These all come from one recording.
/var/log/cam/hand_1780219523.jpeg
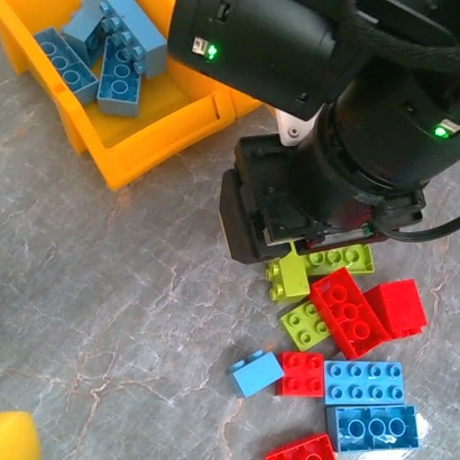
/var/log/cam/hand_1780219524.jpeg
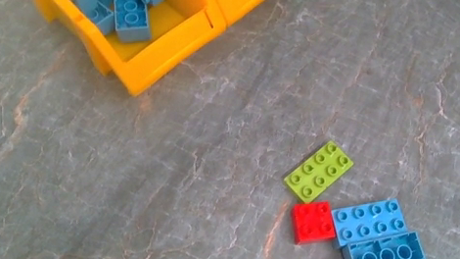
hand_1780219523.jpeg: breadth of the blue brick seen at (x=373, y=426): 3.1 cm
